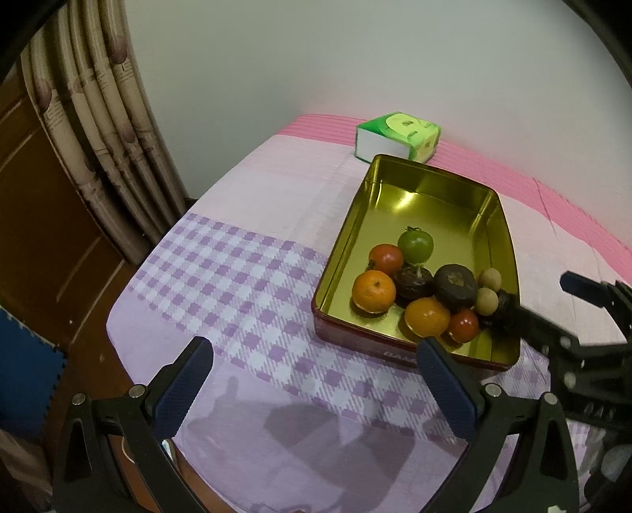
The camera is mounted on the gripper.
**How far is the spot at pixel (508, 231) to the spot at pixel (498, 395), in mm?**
223 millimeters.

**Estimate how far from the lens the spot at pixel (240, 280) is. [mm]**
241 millimeters.

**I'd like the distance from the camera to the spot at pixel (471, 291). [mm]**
166 millimeters.

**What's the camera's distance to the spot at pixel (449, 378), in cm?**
7.5 centimeters.

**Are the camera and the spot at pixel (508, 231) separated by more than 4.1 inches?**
Yes.

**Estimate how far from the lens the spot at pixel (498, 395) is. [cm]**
5.8 centimeters.

